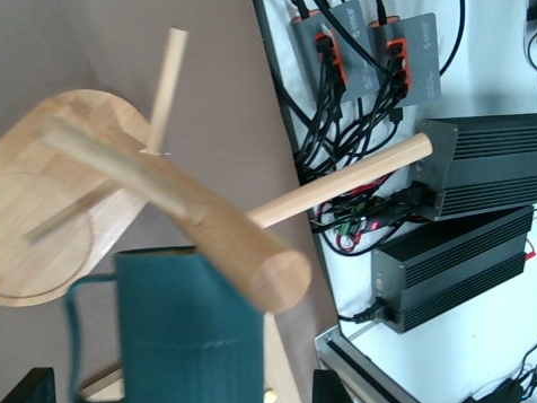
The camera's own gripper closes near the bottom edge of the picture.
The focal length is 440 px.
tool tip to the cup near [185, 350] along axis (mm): 37
